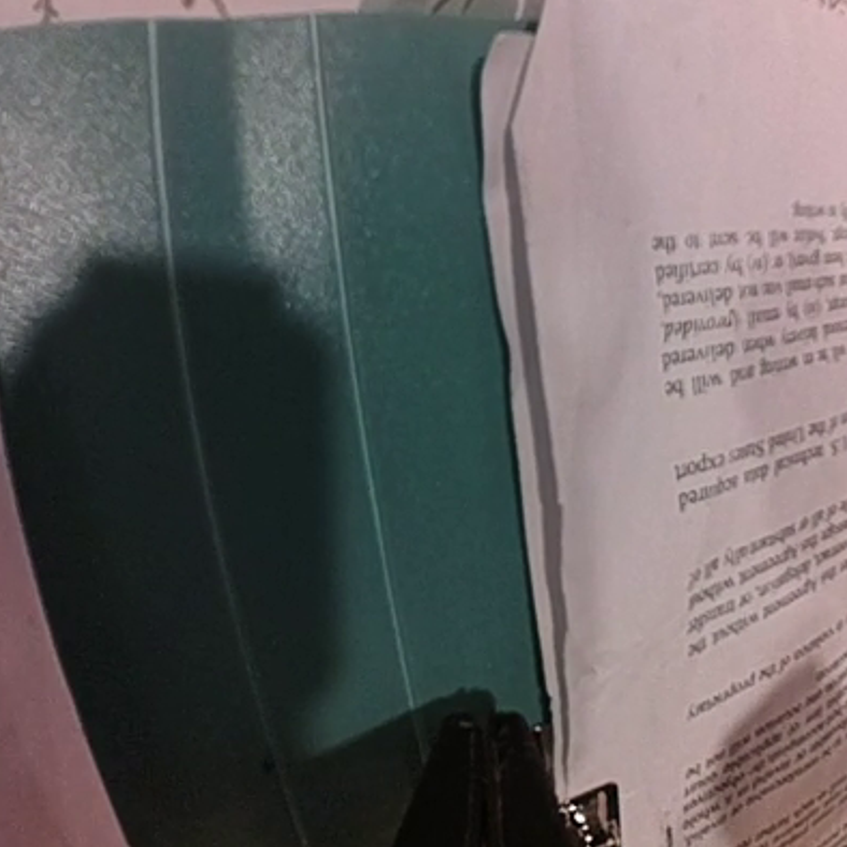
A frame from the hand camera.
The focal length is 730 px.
Up or down in image to aim the jaws at the bulged sheet at x=781, y=237 = up
the bulged sheet at x=781, y=237 offset from gripper (L/R) (cm; count right as positive) = 5.1
